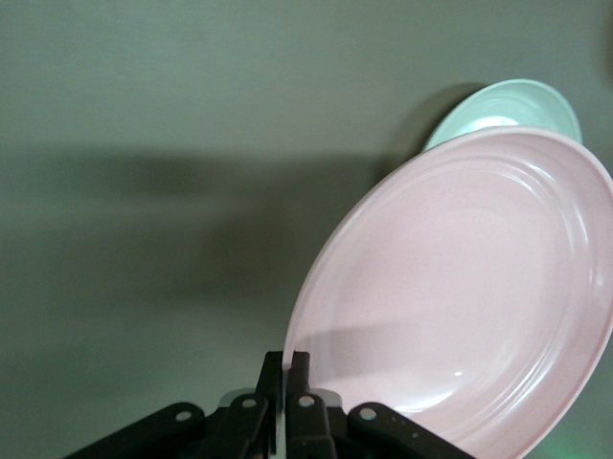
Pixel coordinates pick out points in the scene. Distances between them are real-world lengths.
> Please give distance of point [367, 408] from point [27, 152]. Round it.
Somewhere around 0.26 meters.
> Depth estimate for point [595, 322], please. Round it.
I'd say 0.19 meters.
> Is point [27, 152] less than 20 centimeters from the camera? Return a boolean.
False
